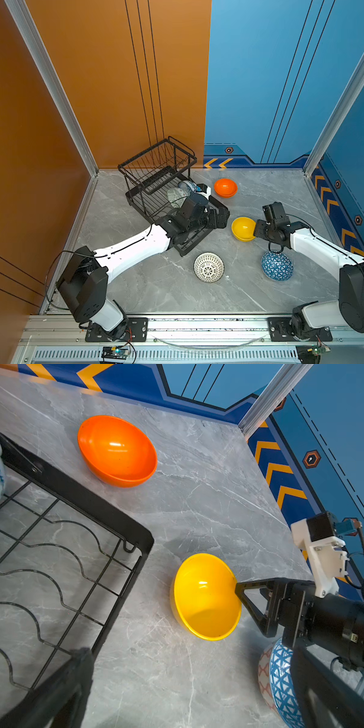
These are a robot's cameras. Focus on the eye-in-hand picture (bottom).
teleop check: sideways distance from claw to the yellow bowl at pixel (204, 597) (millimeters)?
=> 20mm to the right
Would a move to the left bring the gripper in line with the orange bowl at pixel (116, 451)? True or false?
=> true
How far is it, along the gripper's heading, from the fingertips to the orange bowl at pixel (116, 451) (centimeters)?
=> approximately 29.9cm
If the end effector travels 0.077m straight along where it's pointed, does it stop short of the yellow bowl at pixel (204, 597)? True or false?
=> true
